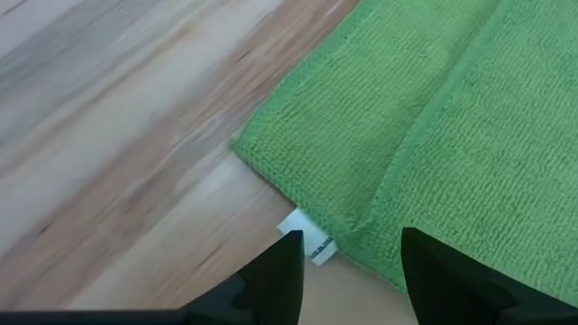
<question>In the image, to move the green towel at (454,125) to the small white tag, is the direction down or up? Return JSON.</question>
<answer>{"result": "down"}</answer>
<question>Which way must the small white tag move to reach the green towel at (454,125), left or right? Return JSON.</question>
<answer>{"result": "right"}</answer>
